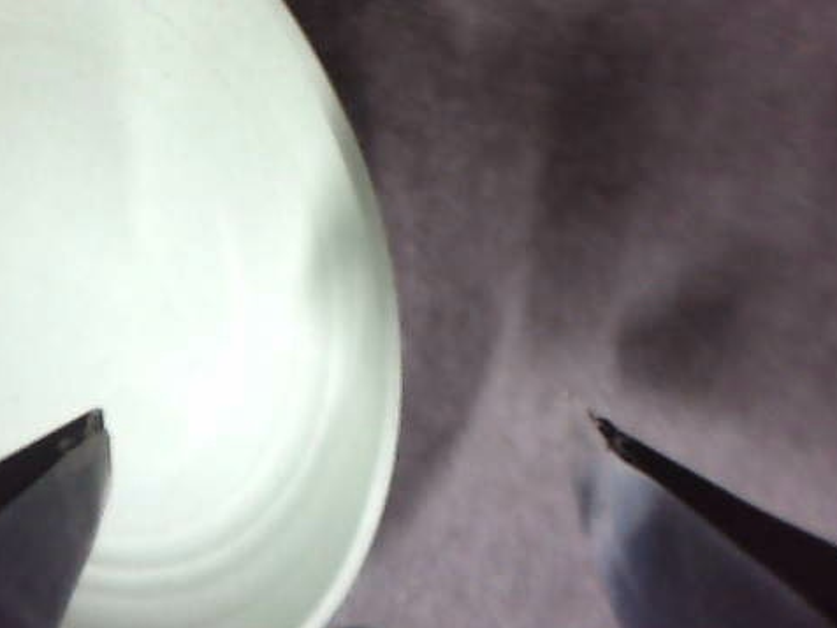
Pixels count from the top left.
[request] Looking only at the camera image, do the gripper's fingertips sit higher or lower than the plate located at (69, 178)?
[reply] lower
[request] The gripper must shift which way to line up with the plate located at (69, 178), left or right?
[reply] left
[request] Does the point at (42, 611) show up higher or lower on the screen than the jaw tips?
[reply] lower
